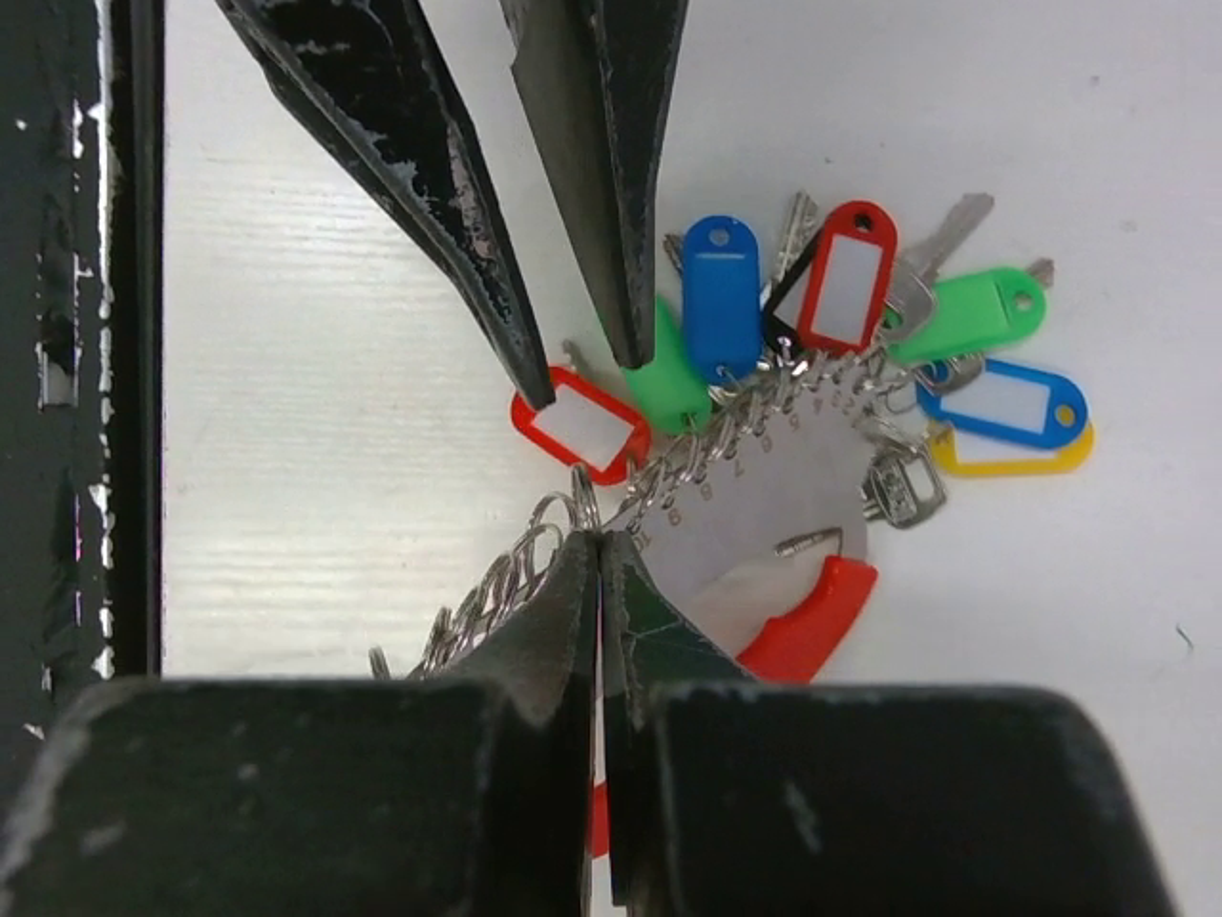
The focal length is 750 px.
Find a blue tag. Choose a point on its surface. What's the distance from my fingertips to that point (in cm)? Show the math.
Where the fingertips would meet: pixel (601, 545), depth ≈ 14.9 cm
Blue tag: pixel (722, 339), depth ≈ 20.3 cm
Forward = object depth − fingertip depth = 20.3 − 14.9 = 5.4 cm
Right of the fingertips ≈ 3.2 cm
Down from the fingertips ≈ -5.0 cm
Straight-line distance = √(forward² + right² + down²) = √(5.4² + 3.2² + (-5.0)²) = 8.0 cm
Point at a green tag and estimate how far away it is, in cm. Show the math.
Position in the image: (990, 310)
Edges: (956, 277), (972, 350)
Size in the image = √((972 − 956)² + (350 − 277)²) = 75 px
Real size ≈ 2.1 cm
Distance from the camera = focal length × real size / size in the image = 750 × 2.1 / 75 = 21.0 cm
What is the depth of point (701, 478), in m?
0.176
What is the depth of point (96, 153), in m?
0.209
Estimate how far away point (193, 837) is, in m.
0.030
